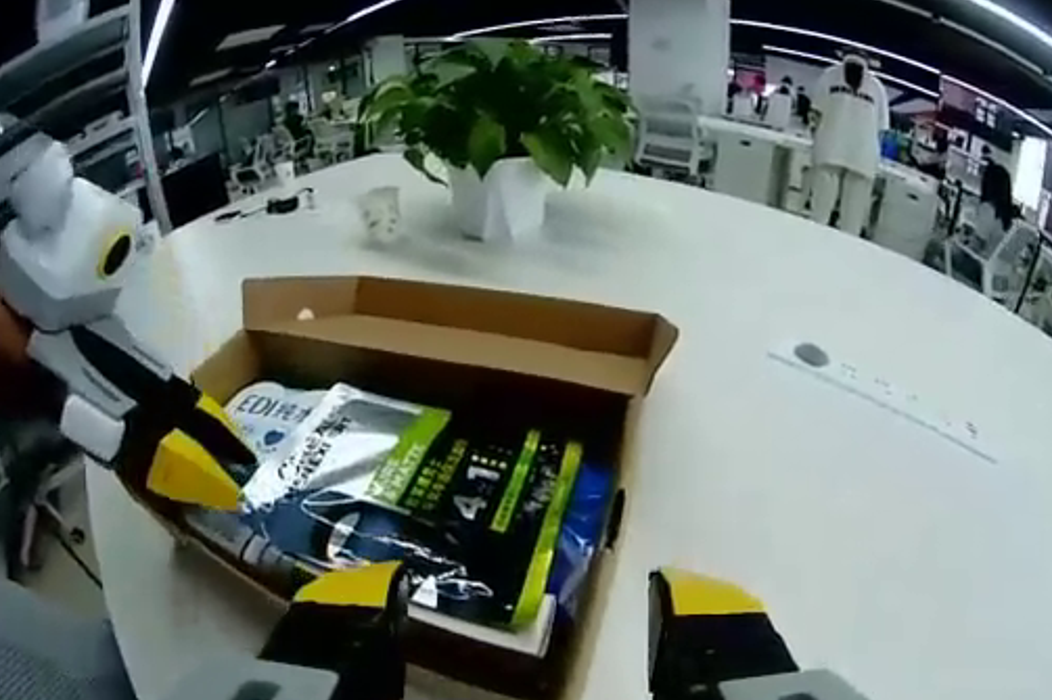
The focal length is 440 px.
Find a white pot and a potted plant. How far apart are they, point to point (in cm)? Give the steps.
White pot: pixel (500, 210), depth ≈ 59.9 cm
Potted plant: pixel (515, 115), depth ≈ 50.3 cm
Gap in the image plane ≈ 10.3 cm
Depth gap = 59.9 − 50.3 = 9.6 cm
Straight-line distance = √(gap in the image plane² + depth gap²) = √(10.3² + 9.6²) = 14.1 cm
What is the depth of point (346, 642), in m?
0.069
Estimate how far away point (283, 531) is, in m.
0.173
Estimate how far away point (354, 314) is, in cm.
42.6
